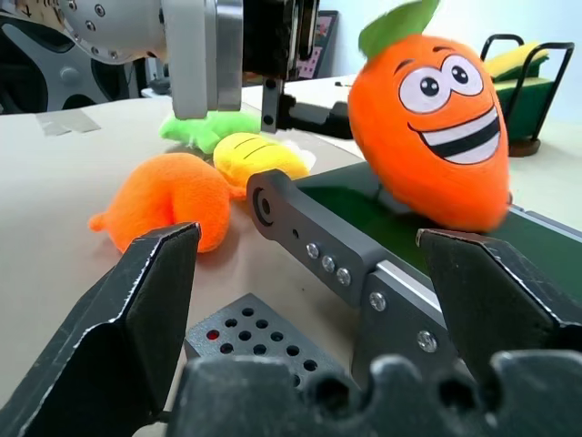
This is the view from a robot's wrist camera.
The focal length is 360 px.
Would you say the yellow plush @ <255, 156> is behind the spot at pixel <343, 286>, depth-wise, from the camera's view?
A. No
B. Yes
B
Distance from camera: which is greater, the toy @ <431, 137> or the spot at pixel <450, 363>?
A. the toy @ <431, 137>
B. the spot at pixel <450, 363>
A
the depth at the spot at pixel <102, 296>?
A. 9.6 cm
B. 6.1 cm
B
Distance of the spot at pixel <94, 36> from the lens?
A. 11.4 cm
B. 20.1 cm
B
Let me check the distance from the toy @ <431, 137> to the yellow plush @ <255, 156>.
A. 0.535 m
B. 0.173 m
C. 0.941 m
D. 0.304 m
B
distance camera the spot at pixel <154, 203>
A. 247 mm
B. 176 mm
A
